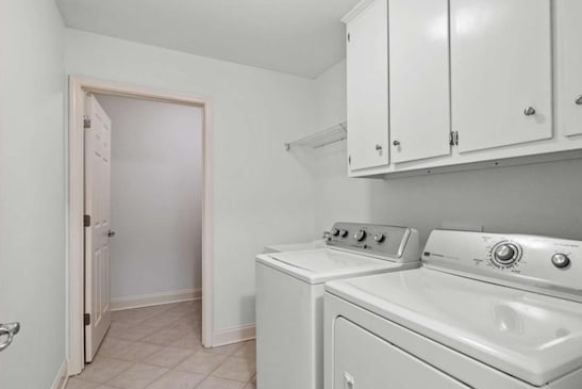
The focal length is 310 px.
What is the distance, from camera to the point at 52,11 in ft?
6.18

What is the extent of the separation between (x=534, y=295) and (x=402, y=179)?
3.63ft

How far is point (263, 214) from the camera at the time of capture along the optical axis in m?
2.82

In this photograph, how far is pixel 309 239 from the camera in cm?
298

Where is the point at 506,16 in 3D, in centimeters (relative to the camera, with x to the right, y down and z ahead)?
(76, -62, 106)

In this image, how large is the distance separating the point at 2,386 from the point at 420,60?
6.83 feet

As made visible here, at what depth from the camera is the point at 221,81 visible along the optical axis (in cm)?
269

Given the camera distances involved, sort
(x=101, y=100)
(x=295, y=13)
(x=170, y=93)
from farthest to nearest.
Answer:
(x=101, y=100) > (x=170, y=93) > (x=295, y=13)

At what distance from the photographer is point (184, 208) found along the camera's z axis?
387cm

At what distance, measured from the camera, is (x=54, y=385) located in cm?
184

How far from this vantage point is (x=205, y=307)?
101 inches

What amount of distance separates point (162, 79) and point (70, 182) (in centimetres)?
100

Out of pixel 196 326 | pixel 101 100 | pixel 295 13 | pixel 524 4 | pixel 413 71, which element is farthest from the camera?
pixel 101 100

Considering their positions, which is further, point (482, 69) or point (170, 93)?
point (170, 93)

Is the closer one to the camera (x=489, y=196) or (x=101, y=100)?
(x=489, y=196)

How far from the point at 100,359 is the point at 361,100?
8.54ft

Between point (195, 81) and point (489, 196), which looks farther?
point (195, 81)

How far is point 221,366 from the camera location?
2259 mm

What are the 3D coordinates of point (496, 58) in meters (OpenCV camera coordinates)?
(0.74, -0.49, 1.09)

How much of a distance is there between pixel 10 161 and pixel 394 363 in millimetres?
1559

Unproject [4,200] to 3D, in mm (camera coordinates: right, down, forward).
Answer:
(-1048, 24, 1195)

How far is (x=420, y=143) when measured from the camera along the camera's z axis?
1.42m

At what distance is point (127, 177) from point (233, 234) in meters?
1.69
